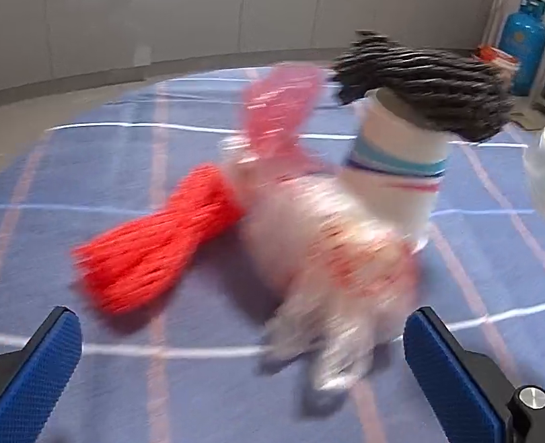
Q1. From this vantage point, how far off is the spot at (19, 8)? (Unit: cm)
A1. 119

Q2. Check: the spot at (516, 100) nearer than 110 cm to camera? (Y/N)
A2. N

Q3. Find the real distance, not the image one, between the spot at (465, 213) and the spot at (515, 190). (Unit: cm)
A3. 8

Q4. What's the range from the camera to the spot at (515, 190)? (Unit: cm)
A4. 32

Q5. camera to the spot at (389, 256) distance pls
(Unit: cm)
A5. 17

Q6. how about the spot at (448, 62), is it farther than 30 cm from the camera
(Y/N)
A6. N

